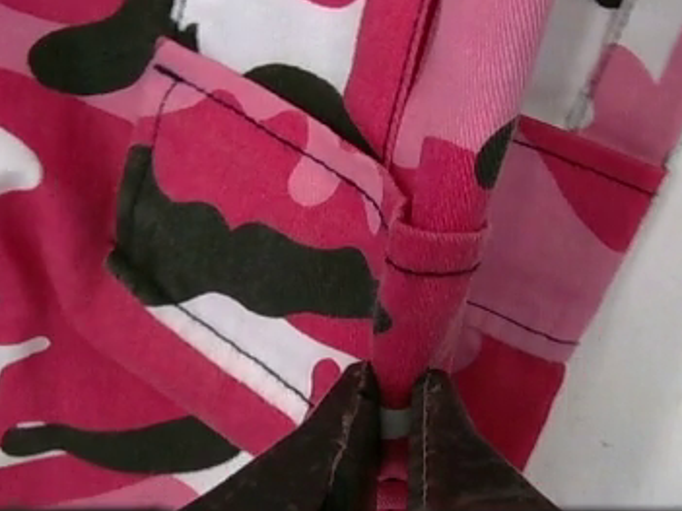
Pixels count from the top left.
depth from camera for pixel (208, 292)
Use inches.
Close to 8.9 in.
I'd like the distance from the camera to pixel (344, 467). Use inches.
The depth is 3.7 in.
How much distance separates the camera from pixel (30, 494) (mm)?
Estimated at 262 mm.
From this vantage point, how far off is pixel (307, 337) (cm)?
The depth is 21.7 cm.
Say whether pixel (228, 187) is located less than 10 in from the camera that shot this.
Yes.
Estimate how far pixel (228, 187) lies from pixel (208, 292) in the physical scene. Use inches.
1.3 in or so.
